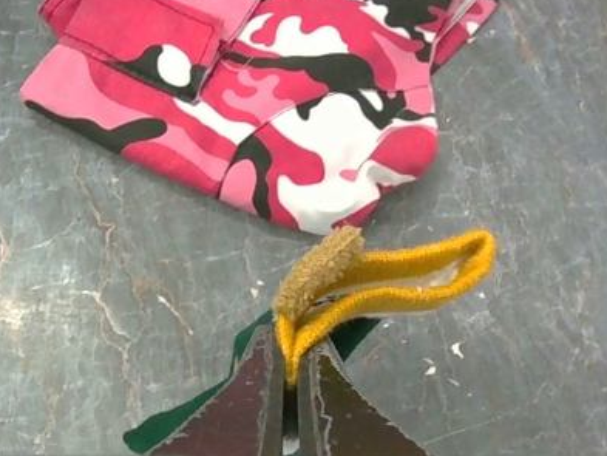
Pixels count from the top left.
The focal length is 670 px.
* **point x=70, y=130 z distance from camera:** 18.1 in.
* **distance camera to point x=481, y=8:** 22.6 in.
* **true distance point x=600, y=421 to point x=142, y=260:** 13.0 in.
